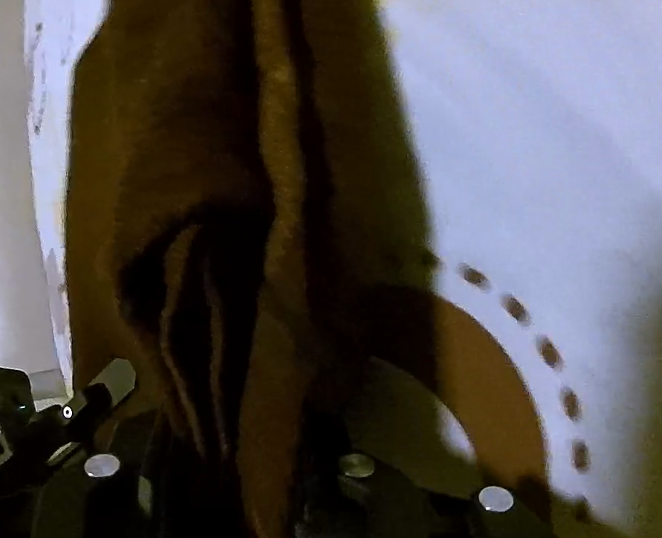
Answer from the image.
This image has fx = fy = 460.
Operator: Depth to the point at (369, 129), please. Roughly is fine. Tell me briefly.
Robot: The depth is 112 mm.
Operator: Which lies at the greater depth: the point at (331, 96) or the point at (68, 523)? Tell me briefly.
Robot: Looks like the point at (331, 96).
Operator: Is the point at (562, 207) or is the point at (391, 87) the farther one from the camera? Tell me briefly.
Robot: The more distant is the point at (391, 87).
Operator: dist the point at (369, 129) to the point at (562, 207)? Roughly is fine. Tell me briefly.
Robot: Around 54 mm.
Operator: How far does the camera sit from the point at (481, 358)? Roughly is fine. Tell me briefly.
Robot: Maybe 97 mm.
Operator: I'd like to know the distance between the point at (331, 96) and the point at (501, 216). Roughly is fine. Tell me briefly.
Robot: They're about 55 mm apart.
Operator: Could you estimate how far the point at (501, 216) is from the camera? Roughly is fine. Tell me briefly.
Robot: Close to 89 mm.
